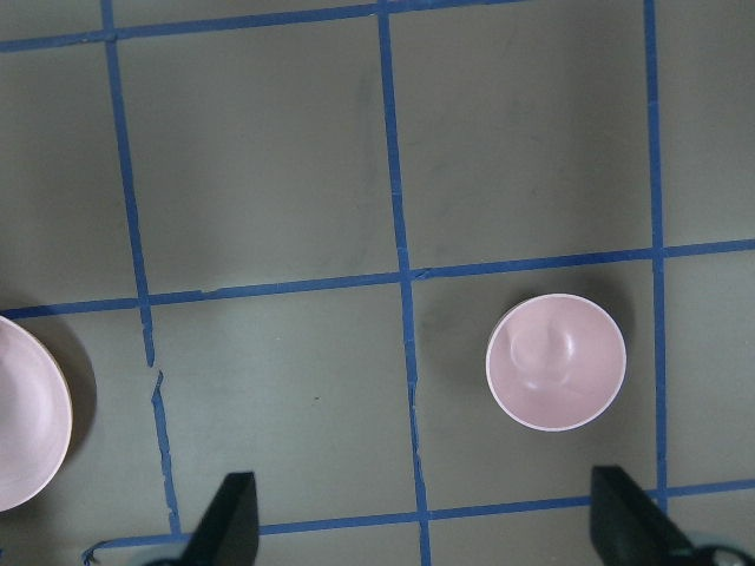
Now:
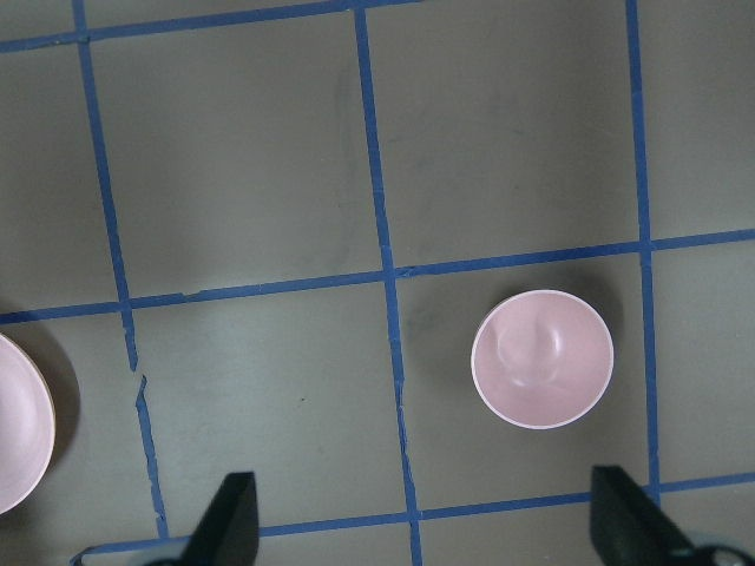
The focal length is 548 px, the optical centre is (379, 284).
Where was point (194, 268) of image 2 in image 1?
[213, 266]
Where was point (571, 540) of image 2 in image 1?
[579, 543]
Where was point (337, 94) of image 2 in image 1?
[359, 98]
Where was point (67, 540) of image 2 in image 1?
[80, 534]
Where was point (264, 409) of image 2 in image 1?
[279, 407]
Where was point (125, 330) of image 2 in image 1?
[143, 326]
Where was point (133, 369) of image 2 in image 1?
[151, 365]
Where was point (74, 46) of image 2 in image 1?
[102, 45]
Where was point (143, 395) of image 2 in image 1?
[159, 391]
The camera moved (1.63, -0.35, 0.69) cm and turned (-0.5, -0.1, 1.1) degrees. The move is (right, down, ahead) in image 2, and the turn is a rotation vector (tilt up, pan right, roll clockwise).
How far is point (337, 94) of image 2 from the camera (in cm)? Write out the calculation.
Match in image 1: (359, 98)
Lens distortion: small
Without the rotation = (359, 98) rotated by (0.5, 0.1, -1.1) degrees = (356, 93)
Shift in x = 356 - 337 = 19 px
Pixels from centre = 356 - 379 = -23 px
Depth = (focal length * move right - pixels from centre * move ahead) / shift = (548 * 1.63 - (-23) * 0.69) / 19 = (893.24 - (-15.87)) / 19 = 909.11 / 19 = 47.8 cm
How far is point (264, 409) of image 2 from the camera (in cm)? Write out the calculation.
Match in image 1: (279, 407)
Lens distortion: small
Without the rotation = (279, 407) rotated by (0.5, 0.1, -1.1) degrees = (283, 404)
Shift in x = 283 - 264 = 19 px
Pixels from centre = 283 - 379 = -96 px
Depth = (focal length * move right - pixels from centre * move ahead) / shift = (548 * 1.63 - (-96) * 0.69) / 19 = (893.24 - (-66.24)) / 19 = 959.48 / 19 = 50.5 cm
